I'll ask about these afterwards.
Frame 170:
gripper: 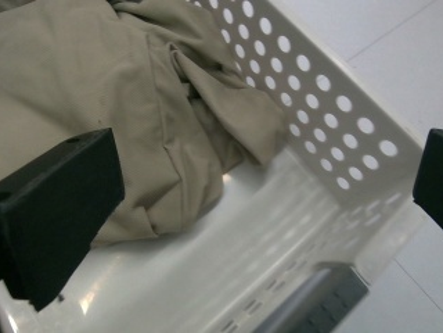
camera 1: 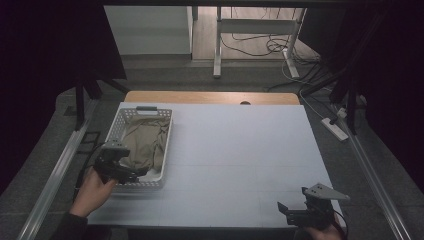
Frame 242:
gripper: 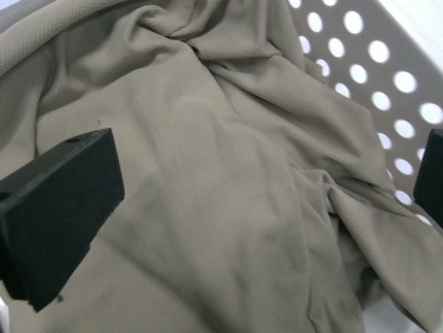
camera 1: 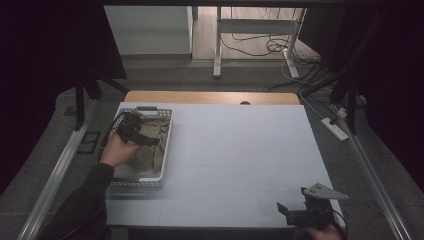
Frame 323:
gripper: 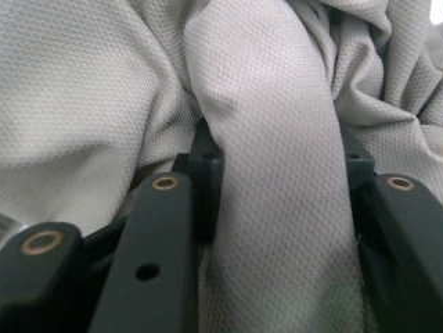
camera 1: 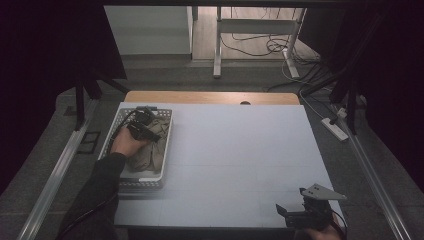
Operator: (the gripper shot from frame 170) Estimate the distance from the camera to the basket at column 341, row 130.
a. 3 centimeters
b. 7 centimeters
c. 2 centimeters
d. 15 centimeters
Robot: d
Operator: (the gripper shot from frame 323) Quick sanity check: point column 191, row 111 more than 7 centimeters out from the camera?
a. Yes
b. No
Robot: a
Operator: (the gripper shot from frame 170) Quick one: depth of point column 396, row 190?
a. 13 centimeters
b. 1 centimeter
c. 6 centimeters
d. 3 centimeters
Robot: a
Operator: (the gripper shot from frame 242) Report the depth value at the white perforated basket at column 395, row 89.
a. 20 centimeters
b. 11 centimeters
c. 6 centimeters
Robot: b
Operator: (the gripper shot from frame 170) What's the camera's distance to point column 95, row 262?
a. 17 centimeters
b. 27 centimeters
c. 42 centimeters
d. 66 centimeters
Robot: a
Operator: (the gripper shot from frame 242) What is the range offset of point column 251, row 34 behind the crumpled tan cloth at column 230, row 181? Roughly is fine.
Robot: 2 centimeters.
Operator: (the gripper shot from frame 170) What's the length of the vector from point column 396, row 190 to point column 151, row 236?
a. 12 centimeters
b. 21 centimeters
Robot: a
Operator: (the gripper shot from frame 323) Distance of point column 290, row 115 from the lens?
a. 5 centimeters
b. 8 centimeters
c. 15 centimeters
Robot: b
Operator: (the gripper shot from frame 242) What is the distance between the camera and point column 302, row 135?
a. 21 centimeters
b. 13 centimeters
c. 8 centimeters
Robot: b
